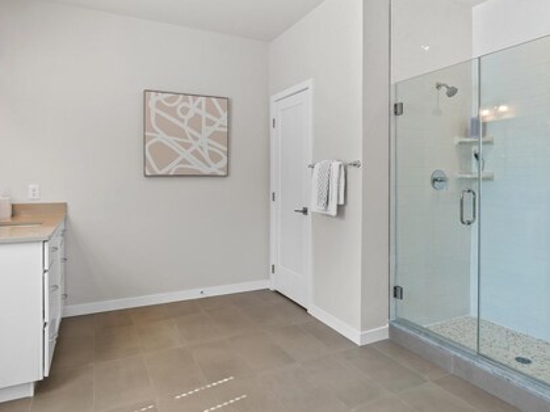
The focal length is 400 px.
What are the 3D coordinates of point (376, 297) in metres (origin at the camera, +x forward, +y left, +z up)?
(2.98, -0.77, -0.69)

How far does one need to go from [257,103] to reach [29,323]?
9.39 feet

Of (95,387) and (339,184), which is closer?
(95,387)

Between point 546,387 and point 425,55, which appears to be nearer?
point 546,387

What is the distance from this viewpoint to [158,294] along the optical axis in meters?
3.93

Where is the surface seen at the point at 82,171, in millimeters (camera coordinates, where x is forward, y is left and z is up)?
(3610, 1680, 314)

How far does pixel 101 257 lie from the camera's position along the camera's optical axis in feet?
12.2

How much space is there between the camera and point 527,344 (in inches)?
105

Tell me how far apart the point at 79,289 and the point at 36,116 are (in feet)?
5.01

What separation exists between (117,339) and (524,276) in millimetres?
3076

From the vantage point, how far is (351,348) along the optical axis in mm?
2881

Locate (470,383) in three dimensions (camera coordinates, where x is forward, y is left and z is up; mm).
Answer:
(2335, -1173, -1059)

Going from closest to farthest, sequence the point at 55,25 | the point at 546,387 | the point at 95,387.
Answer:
1. the point at 546,387
2. the point at 95,387
3. the point at 55,25

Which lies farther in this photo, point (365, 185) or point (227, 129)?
point (227, 129)

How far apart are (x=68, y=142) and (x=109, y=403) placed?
88.3 inches

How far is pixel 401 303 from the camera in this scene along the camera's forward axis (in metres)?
3.05

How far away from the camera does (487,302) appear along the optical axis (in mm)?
2887

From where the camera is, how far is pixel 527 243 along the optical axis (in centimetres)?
279

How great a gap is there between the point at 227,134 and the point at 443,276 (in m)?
2.45

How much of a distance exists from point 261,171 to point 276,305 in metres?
1.41

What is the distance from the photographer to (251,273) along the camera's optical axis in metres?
4.33

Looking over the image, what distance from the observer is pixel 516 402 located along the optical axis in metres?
2.07

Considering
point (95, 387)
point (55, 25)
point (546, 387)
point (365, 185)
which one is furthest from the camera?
point (55, 25)
